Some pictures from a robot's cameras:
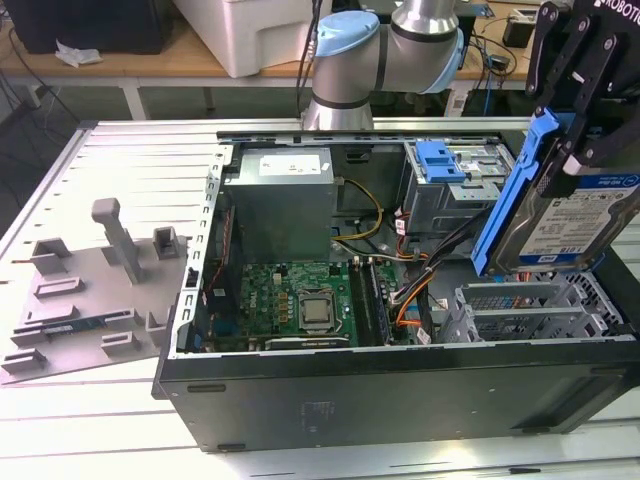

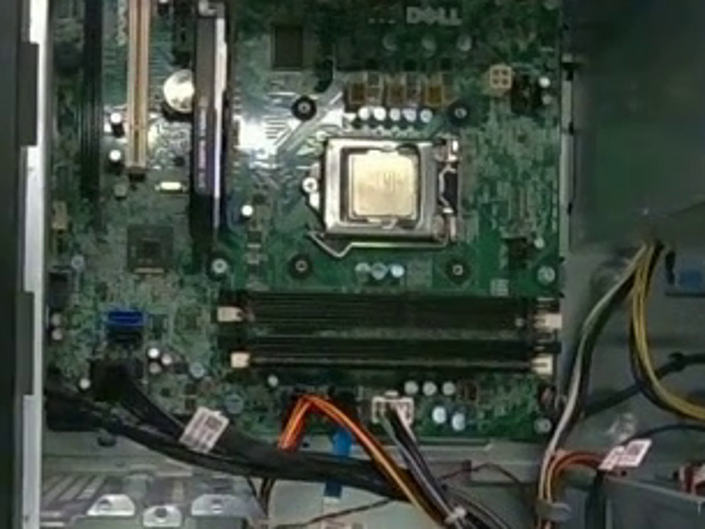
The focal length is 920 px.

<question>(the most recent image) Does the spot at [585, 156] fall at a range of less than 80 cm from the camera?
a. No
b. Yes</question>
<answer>b.</answer>
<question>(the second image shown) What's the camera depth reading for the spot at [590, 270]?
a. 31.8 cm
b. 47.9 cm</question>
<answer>b.</answer>
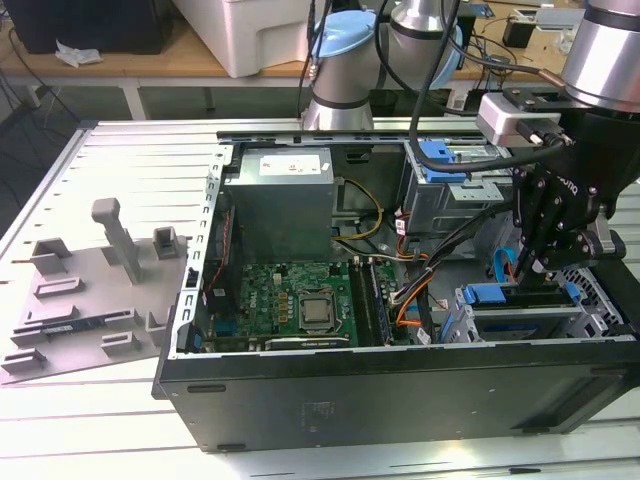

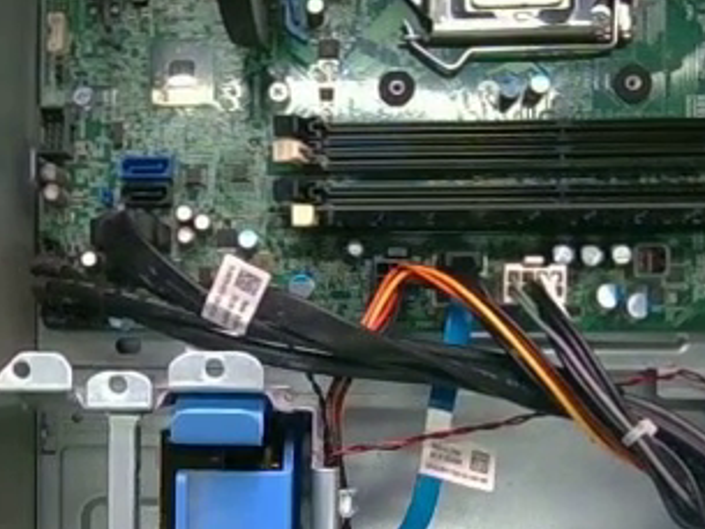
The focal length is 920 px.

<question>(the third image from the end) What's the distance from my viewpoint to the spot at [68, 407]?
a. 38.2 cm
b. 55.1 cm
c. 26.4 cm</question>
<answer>a.</answer>
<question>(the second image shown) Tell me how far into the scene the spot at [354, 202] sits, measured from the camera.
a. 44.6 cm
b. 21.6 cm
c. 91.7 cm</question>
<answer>a.</answer>
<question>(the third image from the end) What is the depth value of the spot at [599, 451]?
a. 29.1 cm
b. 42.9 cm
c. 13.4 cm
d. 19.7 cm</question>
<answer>b.</answer>
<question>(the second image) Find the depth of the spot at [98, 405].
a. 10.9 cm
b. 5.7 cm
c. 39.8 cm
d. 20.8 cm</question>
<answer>c.</answer>
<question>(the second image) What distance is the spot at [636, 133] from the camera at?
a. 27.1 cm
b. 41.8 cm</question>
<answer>b.</answer>
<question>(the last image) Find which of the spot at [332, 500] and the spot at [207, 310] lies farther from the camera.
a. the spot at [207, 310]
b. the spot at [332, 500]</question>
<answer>a.</answer>
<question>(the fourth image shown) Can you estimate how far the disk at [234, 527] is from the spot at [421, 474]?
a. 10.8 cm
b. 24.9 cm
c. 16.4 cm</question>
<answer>a.</answer>
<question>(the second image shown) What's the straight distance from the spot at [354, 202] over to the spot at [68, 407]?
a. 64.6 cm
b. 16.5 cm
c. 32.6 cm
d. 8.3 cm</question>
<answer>b.</answer>
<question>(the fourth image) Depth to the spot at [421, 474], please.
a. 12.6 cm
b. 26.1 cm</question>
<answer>b.</answer>
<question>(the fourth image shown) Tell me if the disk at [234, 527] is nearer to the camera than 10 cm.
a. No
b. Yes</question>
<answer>a.</answer>
